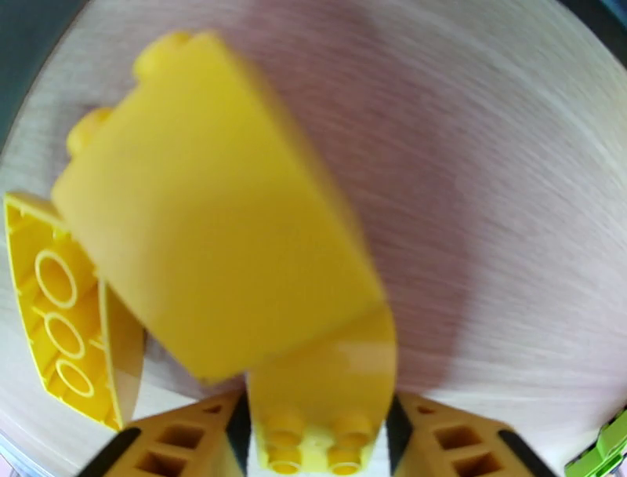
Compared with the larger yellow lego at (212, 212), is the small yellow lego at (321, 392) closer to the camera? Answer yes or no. no
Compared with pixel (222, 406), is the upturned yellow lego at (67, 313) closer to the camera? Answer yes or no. yes
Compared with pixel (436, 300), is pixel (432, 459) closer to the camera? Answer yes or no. yes
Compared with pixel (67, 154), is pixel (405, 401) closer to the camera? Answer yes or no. no
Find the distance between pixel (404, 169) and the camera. 6.5 cm
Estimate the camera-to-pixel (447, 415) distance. 7.2 cm
